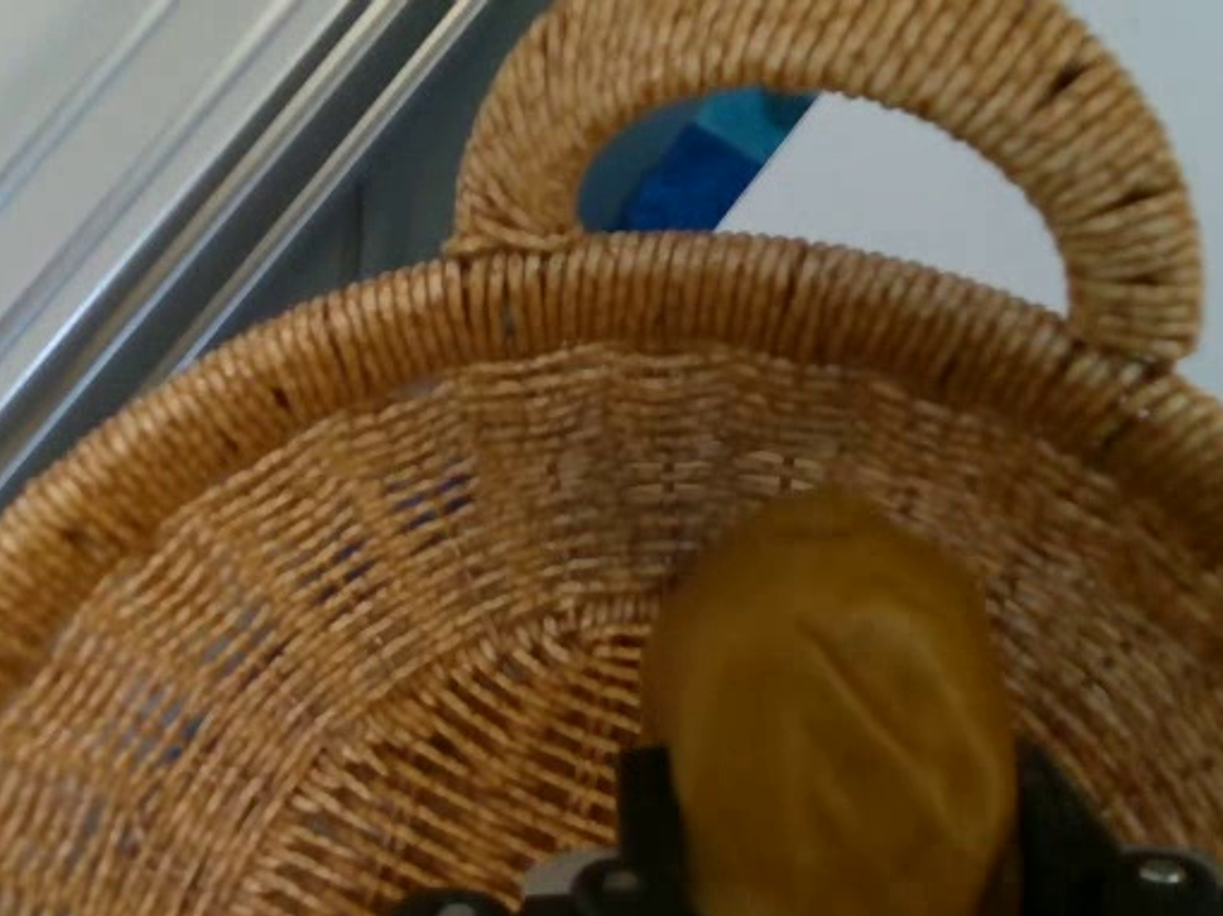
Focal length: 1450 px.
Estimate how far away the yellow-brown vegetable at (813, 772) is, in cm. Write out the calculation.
Physical size ≈ 3.8 cm
Edge pixels: (673, 775), (1016, 768)
Size in pixels = √((1016 - 673)² + (775 - 768)²) = 343 px
Depth = focal length · physical size / size in pixels = 1450 · 3.8 / 343 = 16.1 cm
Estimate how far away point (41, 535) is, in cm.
24.3
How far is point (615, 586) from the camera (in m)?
0.283
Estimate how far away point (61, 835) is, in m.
0.260
